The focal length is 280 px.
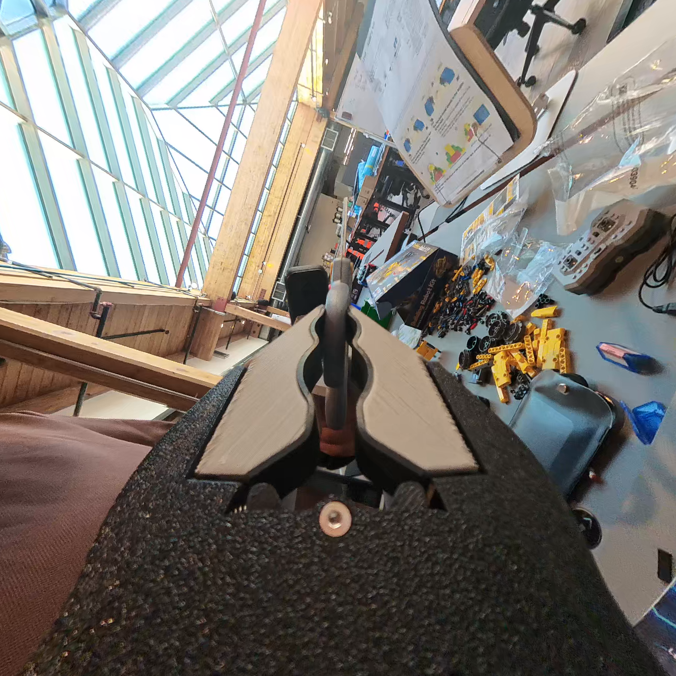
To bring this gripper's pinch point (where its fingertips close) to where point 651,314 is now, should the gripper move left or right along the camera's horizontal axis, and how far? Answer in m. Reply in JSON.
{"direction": "right", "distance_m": 0.313}

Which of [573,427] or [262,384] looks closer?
[262,384]

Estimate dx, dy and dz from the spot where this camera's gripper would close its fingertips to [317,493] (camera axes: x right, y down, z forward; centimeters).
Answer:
(-3.9, 31.8, 40.1)

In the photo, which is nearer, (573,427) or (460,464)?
(460,464)

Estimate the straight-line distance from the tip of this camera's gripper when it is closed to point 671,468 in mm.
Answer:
225

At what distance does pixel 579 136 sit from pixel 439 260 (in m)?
0.431

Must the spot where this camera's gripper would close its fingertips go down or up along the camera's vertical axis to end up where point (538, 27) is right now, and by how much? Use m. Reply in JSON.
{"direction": "up", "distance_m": 2.108}

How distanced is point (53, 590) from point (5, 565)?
1.49 inches

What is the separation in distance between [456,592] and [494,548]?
1.0cm

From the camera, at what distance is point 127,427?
1.242 ft

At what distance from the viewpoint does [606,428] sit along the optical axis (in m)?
0.276

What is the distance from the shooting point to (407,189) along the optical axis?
4.410 m

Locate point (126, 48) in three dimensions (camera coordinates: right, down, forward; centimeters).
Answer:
(-369.2, -505.7, 495.3)

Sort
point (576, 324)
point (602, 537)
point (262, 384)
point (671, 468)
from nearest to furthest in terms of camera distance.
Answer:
1. point (262, 384)
2. point (671, 468)
3. point (602, 537)
4. point (576, 324)

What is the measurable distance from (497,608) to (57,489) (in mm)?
337

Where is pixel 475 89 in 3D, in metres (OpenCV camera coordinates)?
(0.247, -0.445, 0.509)

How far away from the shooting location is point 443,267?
758 mm

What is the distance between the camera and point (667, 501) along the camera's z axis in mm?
170

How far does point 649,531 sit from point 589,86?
0.678 metres

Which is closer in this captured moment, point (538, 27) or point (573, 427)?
point (573, 427)

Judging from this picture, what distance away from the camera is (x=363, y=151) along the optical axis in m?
4.668

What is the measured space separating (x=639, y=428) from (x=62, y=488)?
19.86 inches

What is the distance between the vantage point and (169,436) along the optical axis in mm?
71

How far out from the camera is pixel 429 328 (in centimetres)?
78.1

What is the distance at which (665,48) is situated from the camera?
29.8cm

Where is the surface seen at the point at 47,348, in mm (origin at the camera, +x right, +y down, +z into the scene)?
(-1400, 52, 1368)

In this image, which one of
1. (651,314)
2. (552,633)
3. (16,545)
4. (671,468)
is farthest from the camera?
(651,314)
